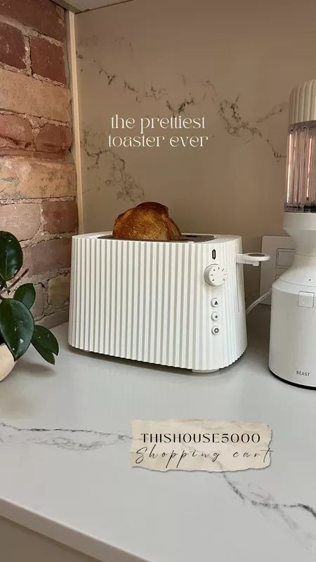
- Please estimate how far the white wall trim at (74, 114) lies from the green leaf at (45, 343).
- roughly 0.54 m
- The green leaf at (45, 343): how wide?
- About 0.04 m across.
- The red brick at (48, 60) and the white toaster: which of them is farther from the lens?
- The red brick is farther.
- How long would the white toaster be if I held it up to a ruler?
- 0.28 m, roughly.
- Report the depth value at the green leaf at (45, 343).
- The depth is 1.13 m.
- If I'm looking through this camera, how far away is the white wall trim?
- Roughly 1.43 m from the viewpoint.
